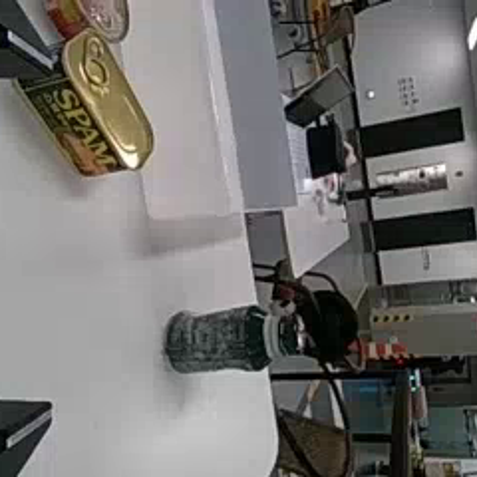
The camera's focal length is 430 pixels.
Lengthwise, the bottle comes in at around 0.135 m.
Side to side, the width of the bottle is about 0.055 m.
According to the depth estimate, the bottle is 0.408 m from the camera.
